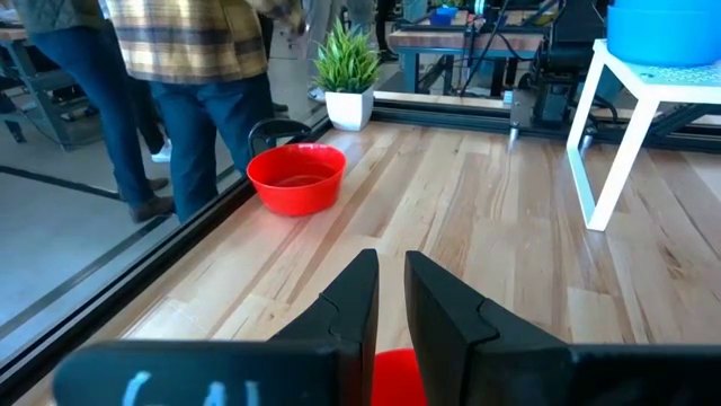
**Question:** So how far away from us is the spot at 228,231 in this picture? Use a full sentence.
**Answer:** The camera sees the spot at 228,231 at a depth of 41.6 centimetres.

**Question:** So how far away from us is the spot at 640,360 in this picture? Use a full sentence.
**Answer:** The camera sees the spot at 640,360 at a depth of 3.5 centimetres.

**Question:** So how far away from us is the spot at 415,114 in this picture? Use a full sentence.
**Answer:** The camera sees the spot at 415,114 at a depth of 67.3 centimetres.

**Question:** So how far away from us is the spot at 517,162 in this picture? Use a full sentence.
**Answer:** The camera sees the spot at 517,162 at a depth of 53.7 centimetres.

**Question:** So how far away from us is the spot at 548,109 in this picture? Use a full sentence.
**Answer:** The camera sees the spot at 548,109 at a depth of 57.9 centimetres.

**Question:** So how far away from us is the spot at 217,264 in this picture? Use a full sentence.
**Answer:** The camera sees the spot at 217,264 at a depth of 37.0 centimetres.

